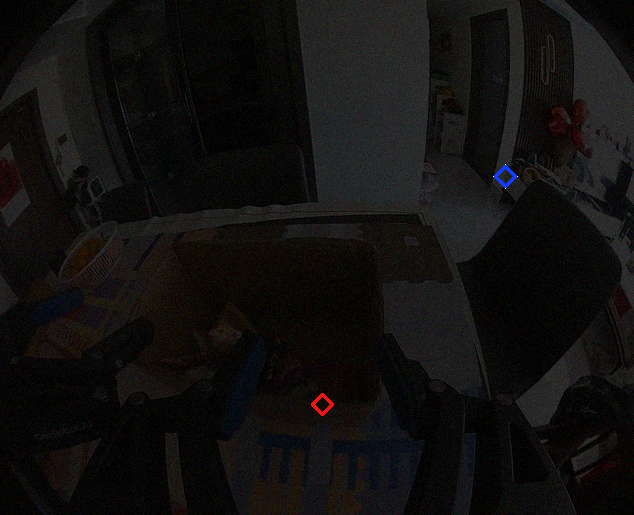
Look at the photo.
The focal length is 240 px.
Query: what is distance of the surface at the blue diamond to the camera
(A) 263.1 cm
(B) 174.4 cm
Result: B
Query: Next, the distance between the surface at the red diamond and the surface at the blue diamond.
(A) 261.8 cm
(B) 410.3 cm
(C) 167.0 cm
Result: A
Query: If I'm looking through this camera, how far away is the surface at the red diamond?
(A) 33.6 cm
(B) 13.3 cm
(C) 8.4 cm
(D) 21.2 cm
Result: B
